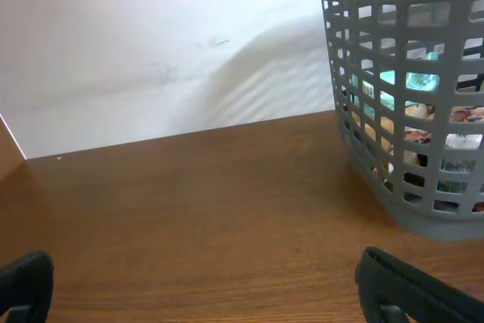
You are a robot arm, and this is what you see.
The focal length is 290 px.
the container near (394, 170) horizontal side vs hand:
right
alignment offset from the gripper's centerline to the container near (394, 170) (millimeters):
right: 173 and down: 58
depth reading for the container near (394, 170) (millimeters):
279
